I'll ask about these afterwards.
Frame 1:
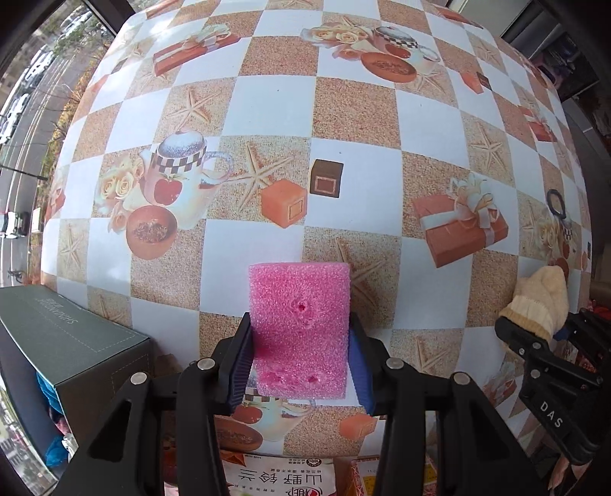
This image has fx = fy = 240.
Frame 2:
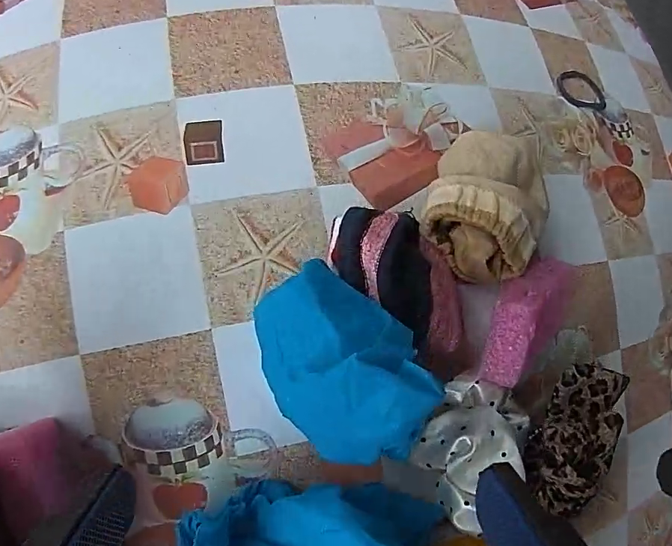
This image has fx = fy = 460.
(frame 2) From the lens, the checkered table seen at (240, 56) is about 9.4 in away.
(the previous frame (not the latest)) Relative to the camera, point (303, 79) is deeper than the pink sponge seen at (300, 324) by 0.9 in.
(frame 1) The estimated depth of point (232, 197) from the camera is 5.0 in.
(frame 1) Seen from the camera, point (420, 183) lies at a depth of 4.9 in.
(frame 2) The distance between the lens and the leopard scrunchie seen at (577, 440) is 6.8 in.
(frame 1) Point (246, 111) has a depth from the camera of 5.0 in.
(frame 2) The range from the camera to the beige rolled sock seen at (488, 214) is 7.7 in.
